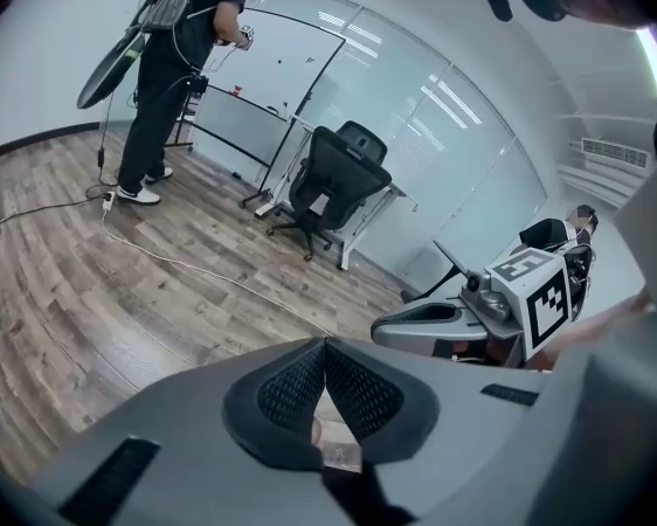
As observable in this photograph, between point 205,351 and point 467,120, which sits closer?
point 205,351

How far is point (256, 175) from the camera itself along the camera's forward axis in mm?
1799

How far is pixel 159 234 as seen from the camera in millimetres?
779

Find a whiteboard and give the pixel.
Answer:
[279,75]

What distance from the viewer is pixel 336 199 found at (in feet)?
3.648

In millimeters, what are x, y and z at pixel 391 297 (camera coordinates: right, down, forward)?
(661, 369, 1810)

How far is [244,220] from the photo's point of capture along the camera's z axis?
134.4 centimetres

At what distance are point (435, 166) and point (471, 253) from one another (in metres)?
1.261

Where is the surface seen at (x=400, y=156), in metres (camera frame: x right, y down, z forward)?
(0.734, -1.070, 1.537)

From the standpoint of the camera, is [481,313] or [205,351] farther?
[205,351]

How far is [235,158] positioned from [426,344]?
2.330 meters

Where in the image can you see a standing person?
(182, 68)

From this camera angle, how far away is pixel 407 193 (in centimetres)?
117.8

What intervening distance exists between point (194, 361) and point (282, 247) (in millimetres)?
1001

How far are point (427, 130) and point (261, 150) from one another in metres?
1.730

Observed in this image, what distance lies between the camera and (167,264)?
71.7cm

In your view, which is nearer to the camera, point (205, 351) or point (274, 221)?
point (205, 351)

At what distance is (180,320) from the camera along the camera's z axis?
1.992 feet

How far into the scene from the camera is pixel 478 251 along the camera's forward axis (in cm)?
197.0
